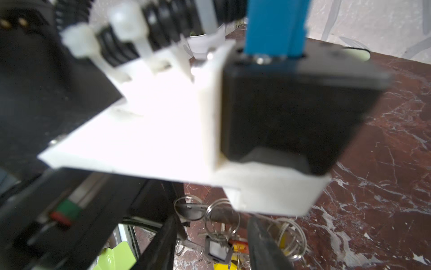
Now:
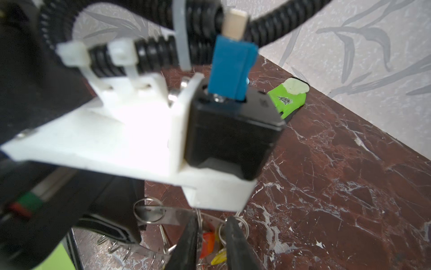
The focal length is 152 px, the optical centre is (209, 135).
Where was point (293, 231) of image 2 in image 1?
[370, 238]
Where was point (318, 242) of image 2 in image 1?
[416, 255]
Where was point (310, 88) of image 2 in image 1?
[372, 55]
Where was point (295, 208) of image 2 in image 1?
[370, 208]
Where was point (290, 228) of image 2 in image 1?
[366, 235]
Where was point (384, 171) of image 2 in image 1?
out of view
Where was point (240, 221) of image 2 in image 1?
[292, 225]
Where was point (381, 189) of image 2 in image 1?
out of view
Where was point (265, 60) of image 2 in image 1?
hidden
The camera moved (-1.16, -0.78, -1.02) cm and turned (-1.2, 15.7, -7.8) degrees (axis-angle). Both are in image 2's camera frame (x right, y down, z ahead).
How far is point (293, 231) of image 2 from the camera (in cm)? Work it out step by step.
Match in image 1: (370, 238)
Lens distortion: small, but non-square pixels can throw off triangulation
Depth by eye ≈ 27.3 cm
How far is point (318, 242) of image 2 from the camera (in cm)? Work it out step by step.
Match in image 1: (416, 255)
Lens distortion: small, but non-square pixels can throw off triangulation
Depth by eye ≈ 26.7 cm
